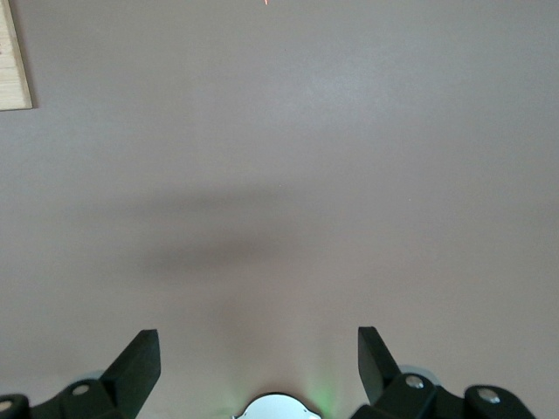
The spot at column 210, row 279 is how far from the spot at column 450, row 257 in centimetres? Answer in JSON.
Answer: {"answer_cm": 45.4}
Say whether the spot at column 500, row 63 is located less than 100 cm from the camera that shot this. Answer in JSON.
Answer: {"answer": true}
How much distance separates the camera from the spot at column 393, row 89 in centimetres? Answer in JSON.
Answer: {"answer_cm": 56.4}
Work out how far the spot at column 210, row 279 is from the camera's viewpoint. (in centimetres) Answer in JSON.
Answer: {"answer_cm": 64.6}
